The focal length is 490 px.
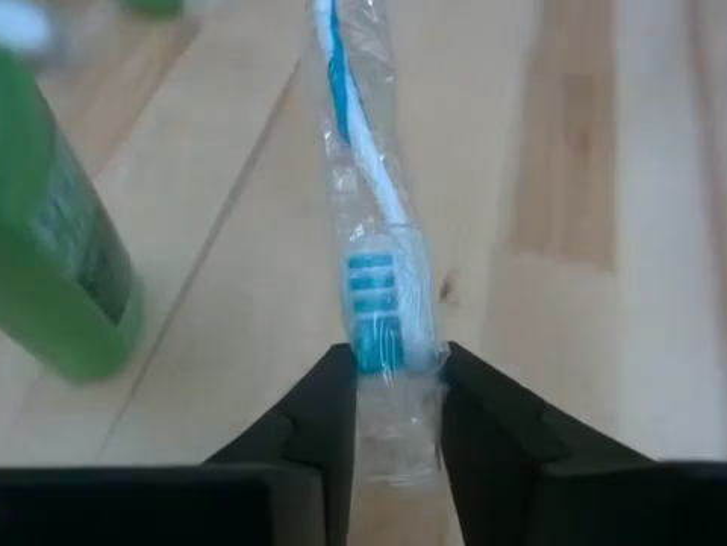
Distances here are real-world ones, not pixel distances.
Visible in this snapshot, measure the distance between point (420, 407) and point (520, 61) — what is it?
0.653 ft

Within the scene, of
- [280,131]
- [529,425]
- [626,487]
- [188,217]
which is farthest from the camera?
[280,131]

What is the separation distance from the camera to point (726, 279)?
0.19 meters

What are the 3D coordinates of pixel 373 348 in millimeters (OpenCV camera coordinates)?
(2, 15, 101)

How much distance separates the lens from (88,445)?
5.11 inches

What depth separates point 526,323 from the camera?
0.547ft

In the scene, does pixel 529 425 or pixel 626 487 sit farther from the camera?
pixel 529 425

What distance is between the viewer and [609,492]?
0.05 meters

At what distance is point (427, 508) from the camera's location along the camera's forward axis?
132 millimetres

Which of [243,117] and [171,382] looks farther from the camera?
[243,117]

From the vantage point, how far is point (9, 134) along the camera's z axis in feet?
0.25

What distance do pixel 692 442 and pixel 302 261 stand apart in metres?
0.14

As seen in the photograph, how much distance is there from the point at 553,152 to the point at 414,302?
0.14 meters

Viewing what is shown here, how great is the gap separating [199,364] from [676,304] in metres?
0.17

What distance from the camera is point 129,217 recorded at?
166mm

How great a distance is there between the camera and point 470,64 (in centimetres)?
23.1

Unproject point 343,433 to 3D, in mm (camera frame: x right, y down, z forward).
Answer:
(-3, 25, 76)

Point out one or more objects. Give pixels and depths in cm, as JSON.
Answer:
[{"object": "blue-and-white toothbrush", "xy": [377, 311], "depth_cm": 10.4}]
